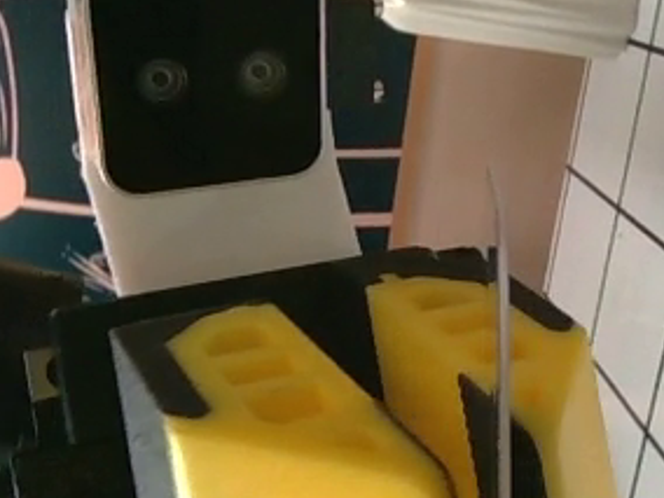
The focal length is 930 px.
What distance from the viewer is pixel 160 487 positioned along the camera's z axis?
13.6 centimetres

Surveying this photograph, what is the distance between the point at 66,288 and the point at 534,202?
1.668 ft

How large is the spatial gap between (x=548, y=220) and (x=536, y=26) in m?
0.187

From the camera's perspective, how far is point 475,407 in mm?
123

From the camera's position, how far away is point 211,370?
0.138m

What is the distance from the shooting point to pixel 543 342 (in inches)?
5.42

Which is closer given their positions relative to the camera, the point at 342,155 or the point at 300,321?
the point at 300,321

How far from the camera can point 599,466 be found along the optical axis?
13.2cm

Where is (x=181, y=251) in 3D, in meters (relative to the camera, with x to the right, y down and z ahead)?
(-0.027, 0.000, 0.179)

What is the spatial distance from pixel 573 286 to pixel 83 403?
49.7cm

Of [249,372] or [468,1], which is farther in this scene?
[468,1]

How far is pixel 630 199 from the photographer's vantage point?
1.763ft

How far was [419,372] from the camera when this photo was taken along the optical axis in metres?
0.143

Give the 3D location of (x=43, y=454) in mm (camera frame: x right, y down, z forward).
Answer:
(-50, 37, 176)

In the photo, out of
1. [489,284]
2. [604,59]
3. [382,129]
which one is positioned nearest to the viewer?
[489,284]

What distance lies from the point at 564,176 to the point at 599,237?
88 millimetres

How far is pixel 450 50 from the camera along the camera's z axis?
0.691m

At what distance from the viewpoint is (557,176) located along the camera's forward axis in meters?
0.673

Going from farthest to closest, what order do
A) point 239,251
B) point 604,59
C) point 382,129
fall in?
point 382,129 > point 604,59 > point 239,251

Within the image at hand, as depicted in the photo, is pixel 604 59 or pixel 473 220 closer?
pixel 604 59

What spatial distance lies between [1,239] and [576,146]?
41.1 centimetres

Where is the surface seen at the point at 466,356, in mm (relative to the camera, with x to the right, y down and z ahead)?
(20, 16, 135)

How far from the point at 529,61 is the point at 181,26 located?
1.848 ft
